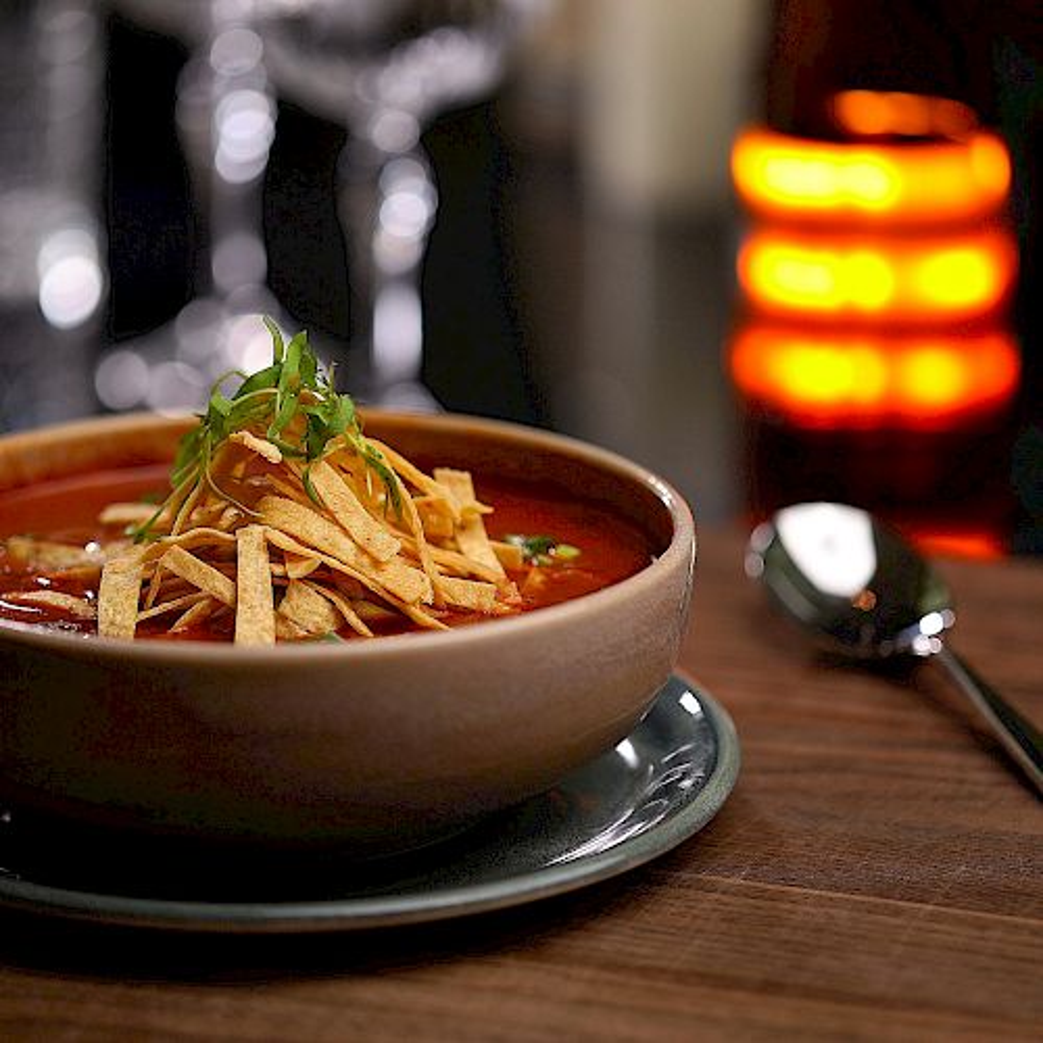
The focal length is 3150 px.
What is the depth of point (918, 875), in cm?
67.9
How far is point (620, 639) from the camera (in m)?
0.66
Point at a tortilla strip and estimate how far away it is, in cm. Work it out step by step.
Pixel: (343, 549)
Opposite edges: (259, 503), (430, 597)
Size in pixels = sqrt((430 - 259)^2 + (597 - 503)^2) = 195 px
Physical size: about 4.2 cm
Depth = focal length * physical size / size in pixels = 3150 * 4.2 / 195 = 67.8 cm
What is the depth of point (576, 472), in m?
0.74
